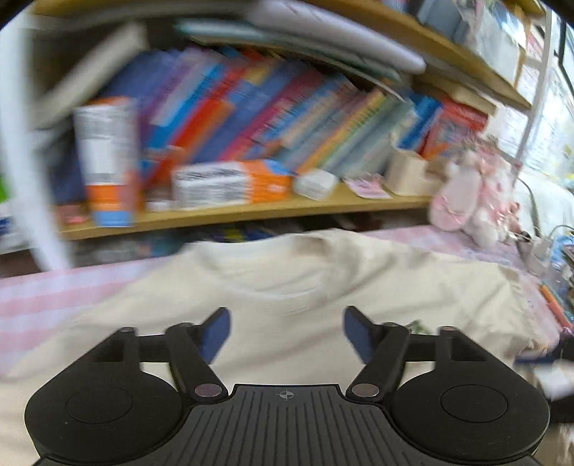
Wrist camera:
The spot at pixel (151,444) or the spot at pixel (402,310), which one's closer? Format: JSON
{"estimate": "spot at pixel (151,444)"}
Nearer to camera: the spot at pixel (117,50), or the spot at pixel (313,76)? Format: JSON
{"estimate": "spot at pixel (117,50)"}
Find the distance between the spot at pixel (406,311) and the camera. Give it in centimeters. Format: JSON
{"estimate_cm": 25.1}
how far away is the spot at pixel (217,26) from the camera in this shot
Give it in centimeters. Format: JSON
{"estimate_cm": 22.1}
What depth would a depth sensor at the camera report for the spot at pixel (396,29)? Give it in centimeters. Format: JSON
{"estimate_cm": 27.7}
